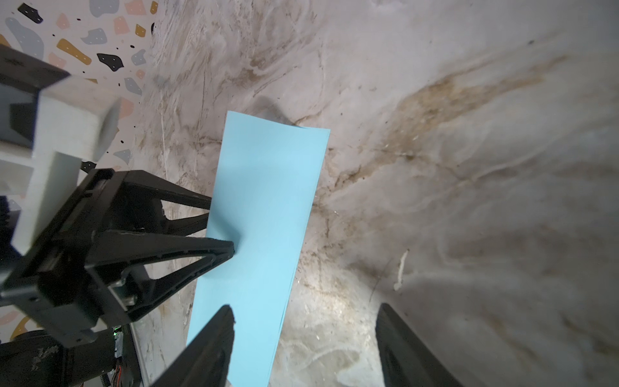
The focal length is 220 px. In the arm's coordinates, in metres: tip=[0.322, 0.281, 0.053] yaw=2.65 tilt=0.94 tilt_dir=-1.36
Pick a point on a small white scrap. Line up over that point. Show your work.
Small white scrap: pixel (400, 270)
Where the gripper would land: (344, 299)
Gap right in the picture ≈ 0.032 m
Gap up in the picture ≈ 0.017 m
Picture right, in the arm's axes = (cos(yaw), sin(yaw)) = (cos(2.65), sin(2.65)) = (-0.882, 0.472)
Picture up, in the arm's axes = (-sin(yaw), cos(yaw)) = (-0.472, -0.882)
Move = gap right · picture right + gap up · picture up = 0.032 · (-0.882, 0.472) + 0.017 · (-0.472, -0.882) = (-0.036, 0.000) m
Goal = tip + move = (0.322, 0.281) + (-0.036, 0.000) = (0.286, 0.281) m
Length of the move = √((-0.036)² + 0.000²) = 0.036 m
Lined up before the move (within 0.02 m)? 0.036 ≥ 0.02, so no
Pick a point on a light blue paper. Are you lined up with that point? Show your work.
Light blue paper: pixel (271, 156)
Where the gripper would land: (344, 299)
Gap right in the picture ≈ -0.051 m
Gap up in the picture ≈ 0.086 m
Picture right, in the arm's axes = (cos(yaw), sin(yaw)) = (cos(2.65), sin(2.65)) = (-0.882, 0.472)
Picture up, in the arm's axes = (-sin(yaw), cos(yaw)) = (-0.472, -0.882)
Move = gap right · picture right + gap up · picture up = -0.051 · (-0.882, 0.472) + 0.086 · (-0.472, -0.882) = (0.004, -0.100) m
Goal = tip + move = (0.322, 0.281) + (0.004, -0.100) = (0.326, 0.181) m
Length of the move = √(0.004² + (-0.100)²) = 0.100 m
Lined up (within 0.02 m)? 0.100 ≥ 0.02, so no
